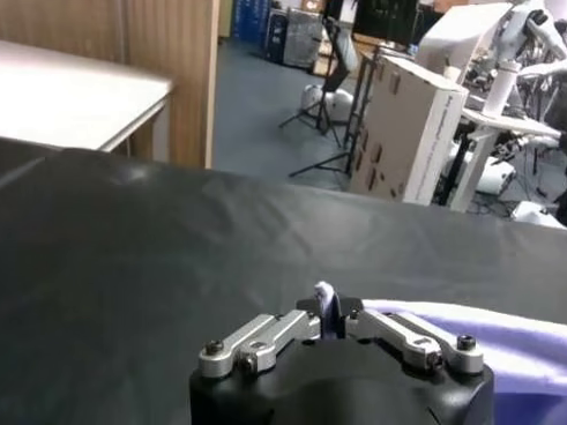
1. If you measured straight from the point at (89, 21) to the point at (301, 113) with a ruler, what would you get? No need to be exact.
Approx. 253 centimetres
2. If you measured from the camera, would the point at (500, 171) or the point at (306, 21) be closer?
The point at (500, 171)
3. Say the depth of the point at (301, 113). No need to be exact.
Approx. 361 centimetres
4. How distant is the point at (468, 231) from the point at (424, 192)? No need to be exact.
Approx. 84 centimetres
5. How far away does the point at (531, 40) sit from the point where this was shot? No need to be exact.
Approx. 240 centimetres
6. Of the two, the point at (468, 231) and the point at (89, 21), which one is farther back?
The point at (89, 21)
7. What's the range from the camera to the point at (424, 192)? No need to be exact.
Approx. 134 centimetres
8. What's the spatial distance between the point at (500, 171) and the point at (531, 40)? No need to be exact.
Approx. 90 centimetres
